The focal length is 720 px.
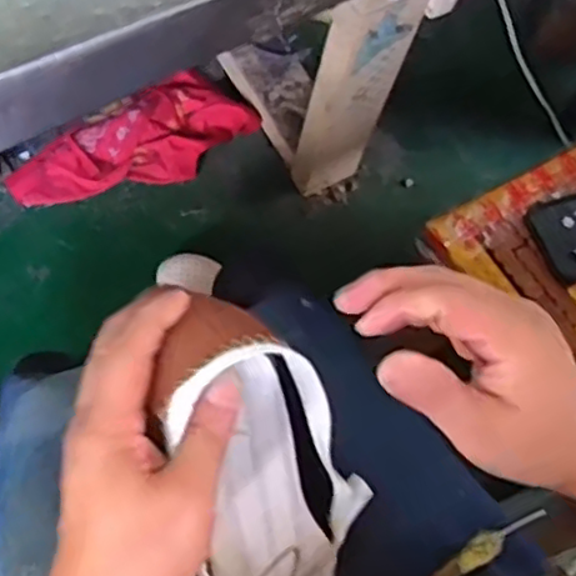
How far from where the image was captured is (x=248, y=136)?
47.59 inches

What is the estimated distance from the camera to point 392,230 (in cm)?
126.2

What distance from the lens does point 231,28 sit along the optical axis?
48.7cm

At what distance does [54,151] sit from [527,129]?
804mm

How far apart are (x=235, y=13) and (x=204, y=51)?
32 millimetres

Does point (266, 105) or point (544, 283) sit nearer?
point (544, 283)

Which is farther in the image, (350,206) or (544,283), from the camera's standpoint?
(350,206)

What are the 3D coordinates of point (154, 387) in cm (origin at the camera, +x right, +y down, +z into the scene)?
(-6.3, 4.6, 33.1)

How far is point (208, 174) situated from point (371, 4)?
484 millimetres

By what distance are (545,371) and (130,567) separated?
0.668 ft

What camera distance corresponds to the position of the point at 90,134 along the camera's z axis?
1185 mm

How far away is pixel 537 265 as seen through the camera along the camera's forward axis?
0.692 m

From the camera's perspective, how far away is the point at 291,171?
1.186 meters

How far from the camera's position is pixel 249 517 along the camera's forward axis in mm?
389

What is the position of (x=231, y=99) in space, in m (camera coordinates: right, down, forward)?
(-0.100, -0.327, 1.240)

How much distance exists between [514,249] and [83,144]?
0.757 metres

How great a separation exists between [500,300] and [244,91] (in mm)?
941

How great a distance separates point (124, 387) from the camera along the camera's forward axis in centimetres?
32.5

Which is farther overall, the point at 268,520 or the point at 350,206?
the point at 350,206

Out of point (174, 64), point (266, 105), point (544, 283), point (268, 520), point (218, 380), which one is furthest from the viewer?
point (266, 105)

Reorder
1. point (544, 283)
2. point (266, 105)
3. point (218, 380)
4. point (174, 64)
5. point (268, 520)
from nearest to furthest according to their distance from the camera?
point (218, 380) < point (268, 520) < point (174, 64) < point (544, 283) < point (266, 105)

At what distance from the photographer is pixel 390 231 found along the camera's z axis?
1.262 meters

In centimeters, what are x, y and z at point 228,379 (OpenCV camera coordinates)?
(-2.9, 4.2, 33.2)
